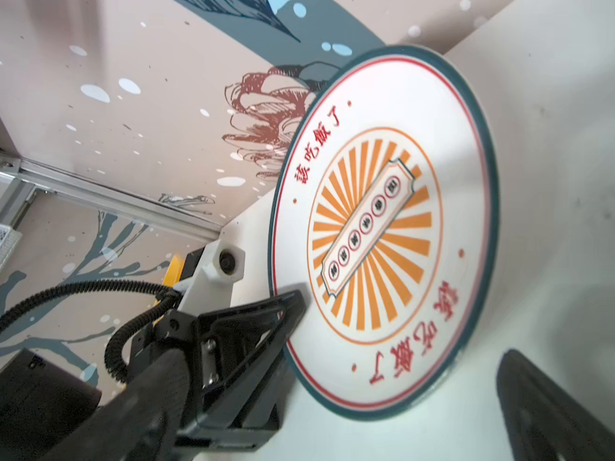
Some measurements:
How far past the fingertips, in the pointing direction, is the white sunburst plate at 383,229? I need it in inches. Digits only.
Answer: 2.8
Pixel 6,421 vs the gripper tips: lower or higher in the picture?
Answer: Lower.
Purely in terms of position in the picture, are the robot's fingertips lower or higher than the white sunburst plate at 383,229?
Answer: Lower.
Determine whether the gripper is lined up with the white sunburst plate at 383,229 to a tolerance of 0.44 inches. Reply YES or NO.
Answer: NO.
